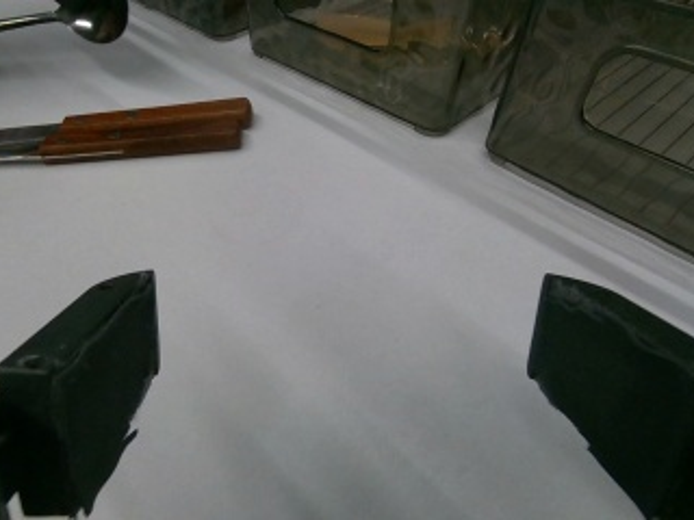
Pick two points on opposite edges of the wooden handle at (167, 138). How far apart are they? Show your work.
True span ≈ 9.7 cm
Endpoints: (39, 149), (238, 133)
Apparent span = √((238 − 39)² + (149 − 133)²) = 200 px
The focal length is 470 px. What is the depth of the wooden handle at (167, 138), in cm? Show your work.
Depth = focal length × true span / apparent span = 470 × 9.7 / 200 = 22.8 cm
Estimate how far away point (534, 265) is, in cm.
17.4
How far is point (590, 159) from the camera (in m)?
0.182
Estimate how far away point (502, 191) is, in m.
0.203
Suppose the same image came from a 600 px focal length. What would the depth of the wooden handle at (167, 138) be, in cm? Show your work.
Depth = focal length × true span / apparent span = 600 × 9.7 / 200 = 29.1 cm
